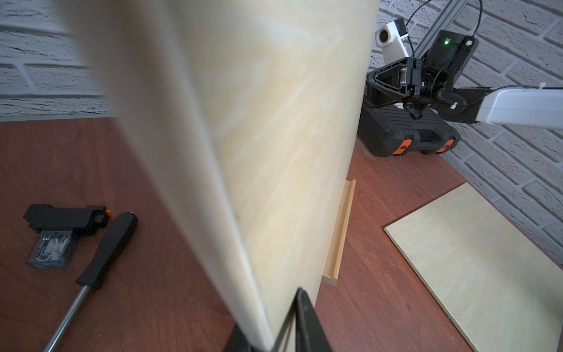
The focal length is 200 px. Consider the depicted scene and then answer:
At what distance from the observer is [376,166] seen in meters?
0.51

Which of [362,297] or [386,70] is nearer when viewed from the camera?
[362,297]

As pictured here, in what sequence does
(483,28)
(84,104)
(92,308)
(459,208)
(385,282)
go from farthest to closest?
(483,28) → (459,208) → (84,104) → (385,282) → (92,308)

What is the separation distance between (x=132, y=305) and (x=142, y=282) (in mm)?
23

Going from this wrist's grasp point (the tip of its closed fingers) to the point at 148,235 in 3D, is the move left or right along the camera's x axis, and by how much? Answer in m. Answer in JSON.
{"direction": "left", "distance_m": 0.175}

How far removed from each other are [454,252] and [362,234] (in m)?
0.22

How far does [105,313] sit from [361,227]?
0.39 meters

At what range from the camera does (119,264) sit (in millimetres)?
240

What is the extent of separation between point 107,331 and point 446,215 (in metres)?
0.65

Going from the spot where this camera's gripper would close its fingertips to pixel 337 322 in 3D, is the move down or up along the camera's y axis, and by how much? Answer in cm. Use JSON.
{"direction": "down", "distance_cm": 13.6}

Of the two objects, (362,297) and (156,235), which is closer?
(156,235)

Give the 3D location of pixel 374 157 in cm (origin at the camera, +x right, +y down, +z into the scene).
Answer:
(26.7, -5.7, 53.9)

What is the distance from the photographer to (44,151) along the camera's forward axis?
0.29 meters

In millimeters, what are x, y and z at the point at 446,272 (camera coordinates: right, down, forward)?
(324, 165, 376)

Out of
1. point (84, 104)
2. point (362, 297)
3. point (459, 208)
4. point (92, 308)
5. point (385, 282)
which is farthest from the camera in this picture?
point (459, 208)

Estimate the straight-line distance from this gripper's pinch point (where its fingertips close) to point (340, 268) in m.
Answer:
0.27

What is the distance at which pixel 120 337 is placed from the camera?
0.675 feet

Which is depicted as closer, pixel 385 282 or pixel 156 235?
pixel 156 235

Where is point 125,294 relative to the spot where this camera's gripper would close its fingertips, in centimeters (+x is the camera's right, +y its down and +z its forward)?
(-17.5, 7.3, 13.0)

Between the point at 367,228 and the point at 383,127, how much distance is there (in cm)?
27.6

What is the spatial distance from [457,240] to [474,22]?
0.65 metres

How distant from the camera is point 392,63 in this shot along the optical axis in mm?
390

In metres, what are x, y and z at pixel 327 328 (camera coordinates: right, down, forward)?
(0.067, 0.189, 0.266)

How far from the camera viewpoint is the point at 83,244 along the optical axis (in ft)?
0.79

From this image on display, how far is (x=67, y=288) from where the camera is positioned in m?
0.21

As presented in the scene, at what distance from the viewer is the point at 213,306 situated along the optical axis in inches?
9.58

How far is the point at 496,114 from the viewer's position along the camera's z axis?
35.9 cm
